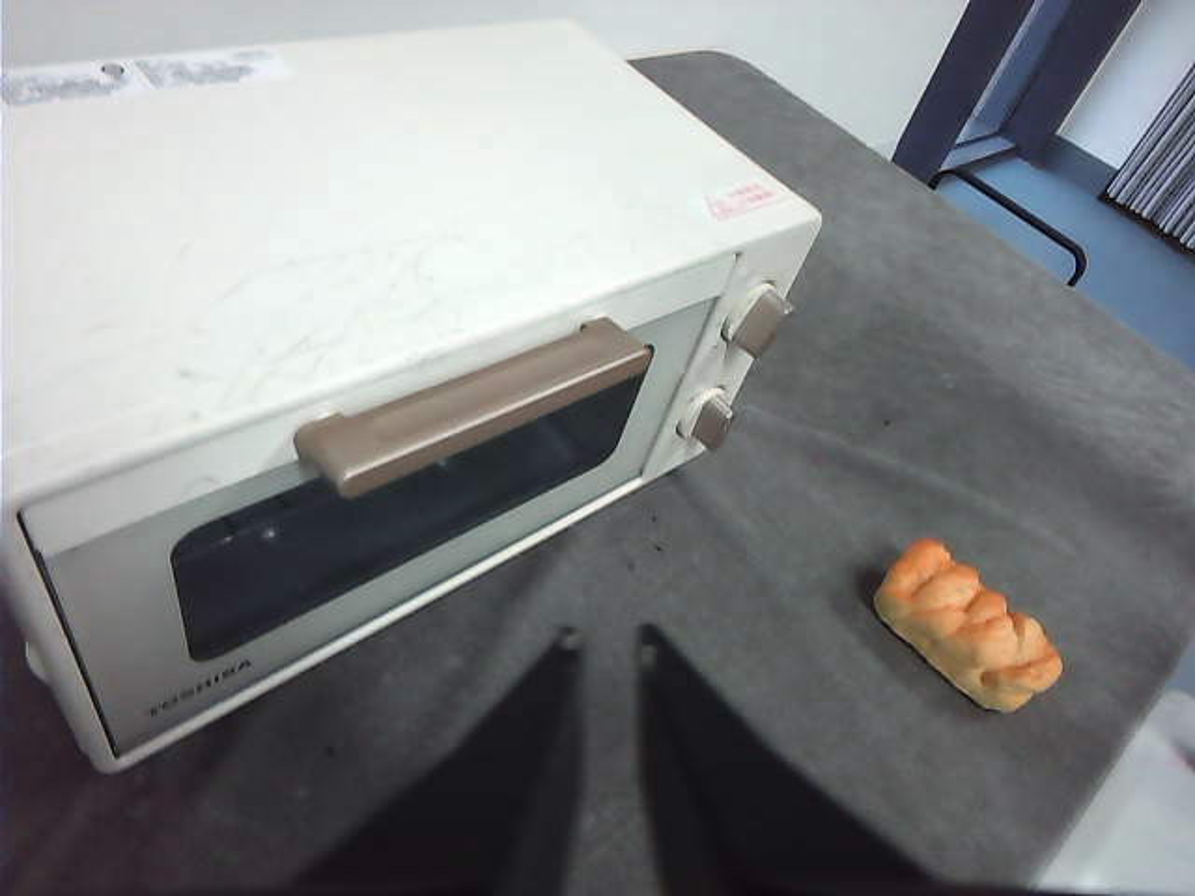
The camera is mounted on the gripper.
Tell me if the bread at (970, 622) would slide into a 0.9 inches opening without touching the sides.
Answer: no
